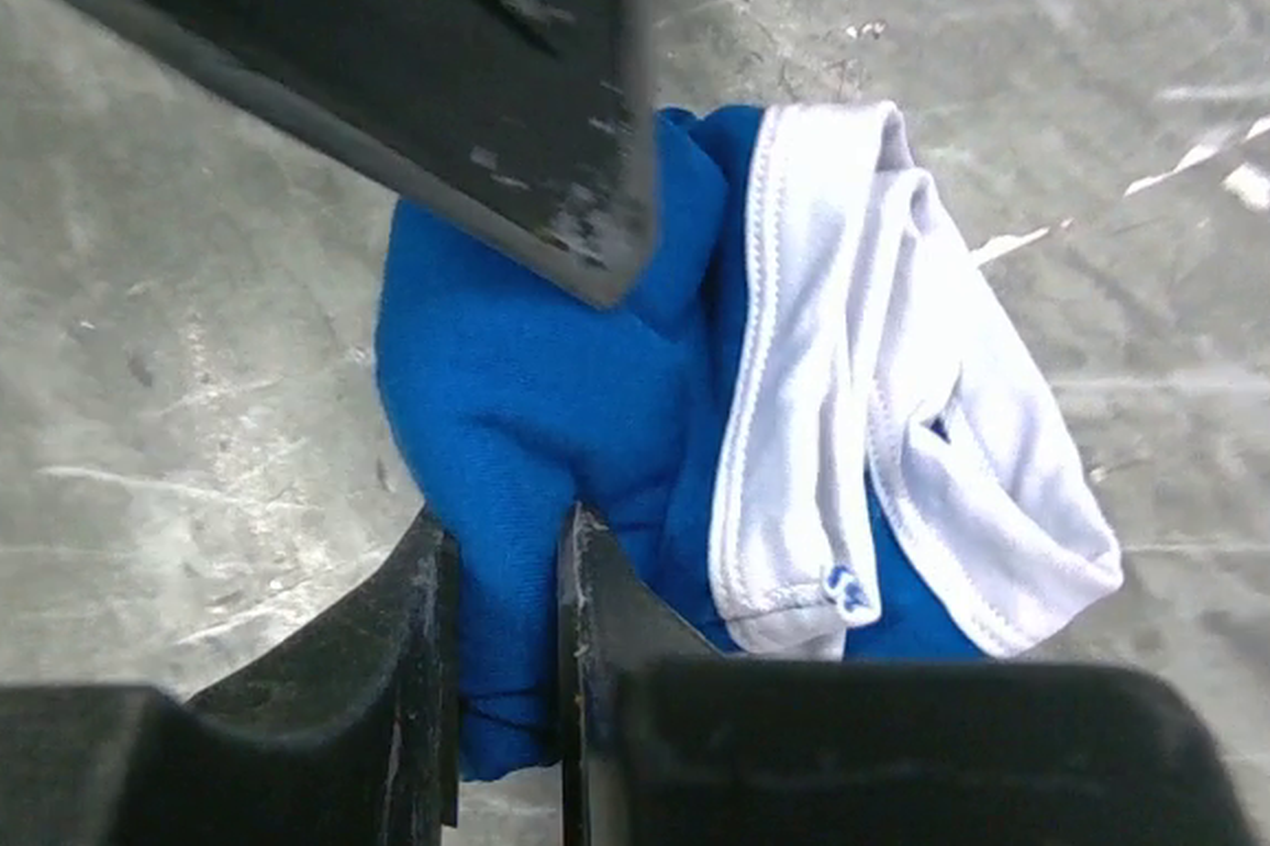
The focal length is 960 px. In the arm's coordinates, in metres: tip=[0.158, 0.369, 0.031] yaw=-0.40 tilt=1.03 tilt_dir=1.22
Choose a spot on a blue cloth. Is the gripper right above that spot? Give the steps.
Blue cloth: at (556, 401)
Where the gripper would land: (527, 526)
Offset right in the picture ≈ 0.006 m
Offset up in the picture ≈ 0.016 m
Picture right, in the arm's axes = (cos(yaw), sin(yaw)) = (cos(-0.40), sin(-0.40)) = (0.921, -0.389)
Picture up, in the arm's axes = (-sin(yaw), cos(yaw)) = (0.389, 0.921)
Move = offset right · picture right + offset up · picture up = 0.006 · (0.921, -0.389) + 0.016 · (0.389, 0.921) = (0.012, 0.012) m
New position = tip + move = (0.158, 0.369) + (0.012, 0.012) = (0.170, 0.381) m
Distance to move = √(0.012² + 0.012²) = 0.017 m
Lined up (within 0.02 m)? 0.017 < 0.02, so yes
